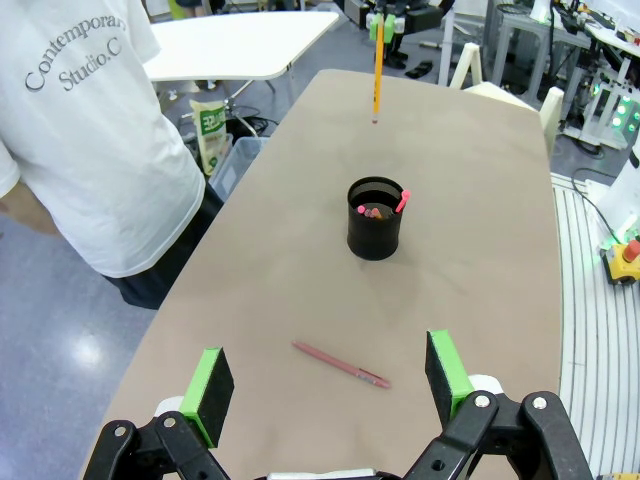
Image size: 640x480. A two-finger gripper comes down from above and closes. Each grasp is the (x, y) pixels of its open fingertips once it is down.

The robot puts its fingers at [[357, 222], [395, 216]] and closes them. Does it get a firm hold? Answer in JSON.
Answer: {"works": false, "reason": "finger_hits_object"}

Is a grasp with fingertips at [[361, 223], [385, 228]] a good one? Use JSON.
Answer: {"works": false, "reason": "too_narrow"}

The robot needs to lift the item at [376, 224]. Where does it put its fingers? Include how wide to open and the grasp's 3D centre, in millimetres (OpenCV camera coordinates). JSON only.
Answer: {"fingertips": [[345, 218], [409, 221]], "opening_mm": 89, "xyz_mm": [78, -36, 499]}

